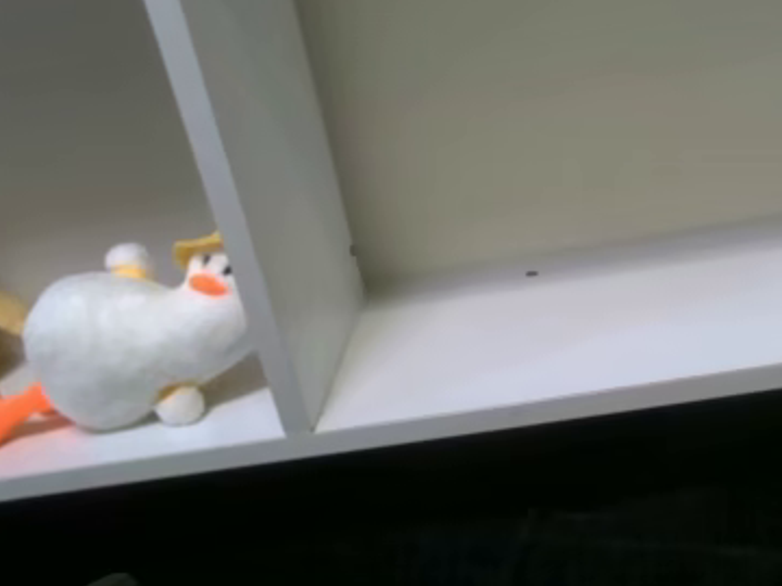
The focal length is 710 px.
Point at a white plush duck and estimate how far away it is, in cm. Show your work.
Pixel: (133, 339)
Opposite edges: (78, 276), (100, 428)
Size in the image = sqrt((100 - 78)^2 + (428 - 276)^2) = 154 px
Actual size: about 7.3 cm
Depth = focal length * actual size / size in the image = 710 * 7.3 / 154 = 33.7 cm
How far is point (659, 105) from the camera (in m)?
0.44
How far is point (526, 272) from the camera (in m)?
0.46
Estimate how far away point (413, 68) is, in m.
0.42
